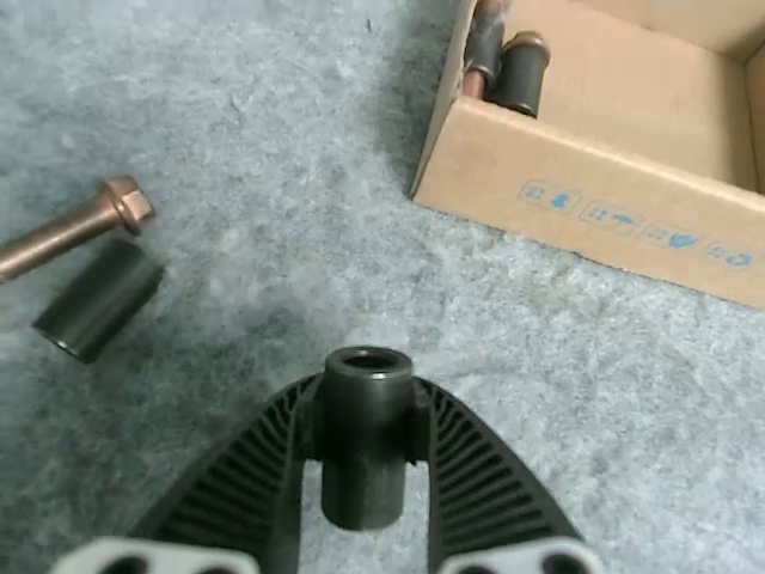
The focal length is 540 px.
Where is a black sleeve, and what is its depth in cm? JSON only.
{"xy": [362, 435], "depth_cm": 11.2}
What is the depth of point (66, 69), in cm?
19.4
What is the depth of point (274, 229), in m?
0.19
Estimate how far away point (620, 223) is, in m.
0.19
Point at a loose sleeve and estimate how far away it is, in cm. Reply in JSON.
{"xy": [98, 297], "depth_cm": 15.3}
